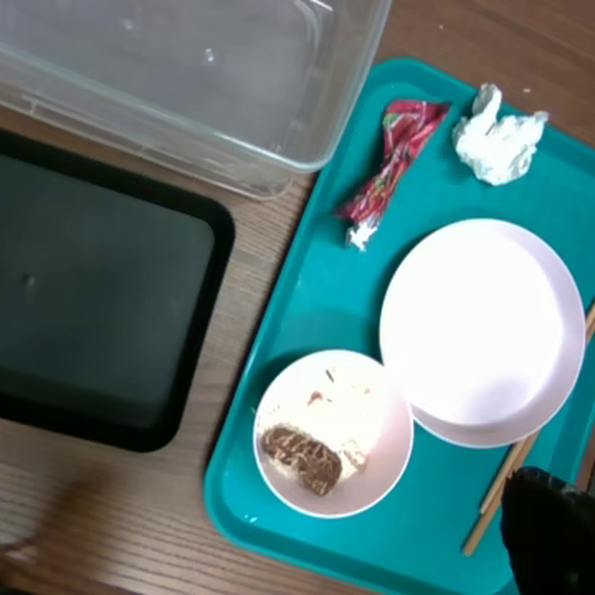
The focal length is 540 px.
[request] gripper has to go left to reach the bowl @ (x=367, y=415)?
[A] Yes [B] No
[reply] B
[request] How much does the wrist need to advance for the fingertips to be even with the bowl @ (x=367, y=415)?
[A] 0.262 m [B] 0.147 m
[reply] A
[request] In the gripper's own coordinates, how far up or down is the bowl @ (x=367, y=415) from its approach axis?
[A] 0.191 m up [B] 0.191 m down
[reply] B
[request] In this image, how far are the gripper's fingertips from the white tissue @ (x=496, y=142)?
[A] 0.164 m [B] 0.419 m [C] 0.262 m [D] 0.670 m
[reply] B
